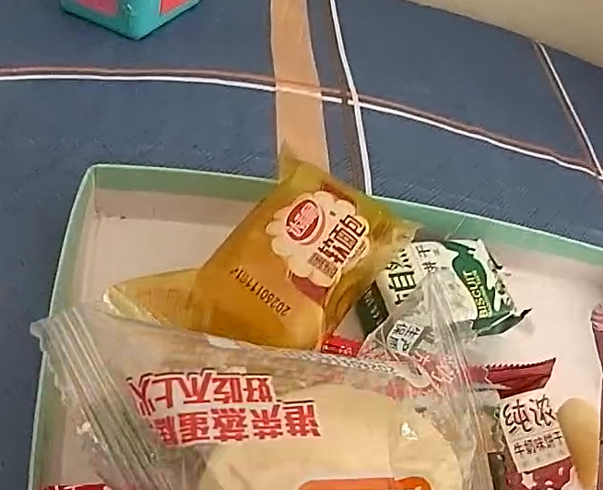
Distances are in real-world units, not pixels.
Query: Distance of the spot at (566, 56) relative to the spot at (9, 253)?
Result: About 49.1cm
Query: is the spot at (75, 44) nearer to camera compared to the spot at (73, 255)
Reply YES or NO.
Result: NO
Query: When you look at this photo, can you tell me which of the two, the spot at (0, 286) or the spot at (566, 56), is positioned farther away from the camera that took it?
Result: The spot at (566, 56)
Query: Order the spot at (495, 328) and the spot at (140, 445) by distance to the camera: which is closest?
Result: The spot at (140, 445)
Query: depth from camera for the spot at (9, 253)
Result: About 21.5cm
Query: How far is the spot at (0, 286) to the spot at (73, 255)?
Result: About 3.9cm
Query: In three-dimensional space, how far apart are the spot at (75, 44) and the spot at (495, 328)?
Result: About 27.4cm
